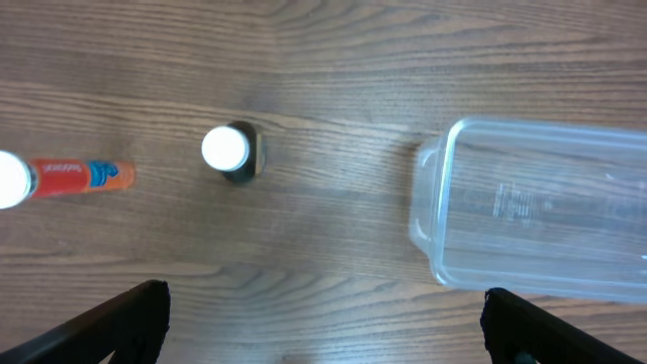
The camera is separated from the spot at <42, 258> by 32.8 cm.
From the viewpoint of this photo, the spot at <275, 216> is 33.9 cm away.
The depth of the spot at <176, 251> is 33.5 cm.
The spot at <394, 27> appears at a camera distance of 33.6 cm.
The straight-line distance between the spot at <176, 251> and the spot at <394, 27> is 32.0 cm.
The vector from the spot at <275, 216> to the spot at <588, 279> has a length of 35.2 cm.
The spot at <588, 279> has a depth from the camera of 36.0 cm.
